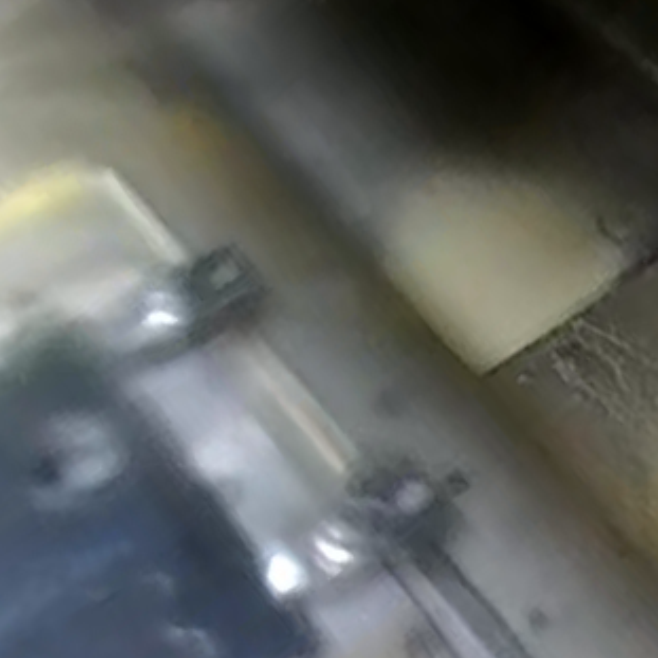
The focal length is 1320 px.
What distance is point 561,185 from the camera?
59.91 inches

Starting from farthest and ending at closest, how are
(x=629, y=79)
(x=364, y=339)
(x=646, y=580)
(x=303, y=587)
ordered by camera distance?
(x=629, y=79) → (x=364, y=339) → (x=646, y=580) → (x=303, y=587)

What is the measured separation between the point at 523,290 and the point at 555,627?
791 millimetres

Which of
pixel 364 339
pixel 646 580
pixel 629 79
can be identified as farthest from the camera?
pixel 629 79

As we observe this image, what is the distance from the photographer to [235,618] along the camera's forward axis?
2.168 feet

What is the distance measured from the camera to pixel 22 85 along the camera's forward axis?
3.414 ft

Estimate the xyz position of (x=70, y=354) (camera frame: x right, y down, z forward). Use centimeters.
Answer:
(-14.6, 1.4, 74.4)

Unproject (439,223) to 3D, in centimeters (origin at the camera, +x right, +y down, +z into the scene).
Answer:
(12.6, -12.1, 152.2)

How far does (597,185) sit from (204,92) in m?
0.46

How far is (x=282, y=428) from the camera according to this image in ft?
2.55

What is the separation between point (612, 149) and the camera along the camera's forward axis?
151.3cm

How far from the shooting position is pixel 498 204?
152.4 cm

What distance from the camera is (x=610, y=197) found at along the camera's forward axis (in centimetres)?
149.8

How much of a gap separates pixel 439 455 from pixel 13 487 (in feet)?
0.83

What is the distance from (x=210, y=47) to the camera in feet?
5.05

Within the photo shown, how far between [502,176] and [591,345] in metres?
0.37

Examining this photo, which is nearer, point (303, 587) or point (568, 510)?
point (303, 587)

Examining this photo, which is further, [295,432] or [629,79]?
[629,79]

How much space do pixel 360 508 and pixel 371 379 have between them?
0.15 metres

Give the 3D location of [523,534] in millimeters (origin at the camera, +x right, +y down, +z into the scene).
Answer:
(110, 116, 745)

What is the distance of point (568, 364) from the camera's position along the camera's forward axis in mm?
1212

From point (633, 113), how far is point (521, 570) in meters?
0.90

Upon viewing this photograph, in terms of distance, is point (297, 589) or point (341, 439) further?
point (341, 439)
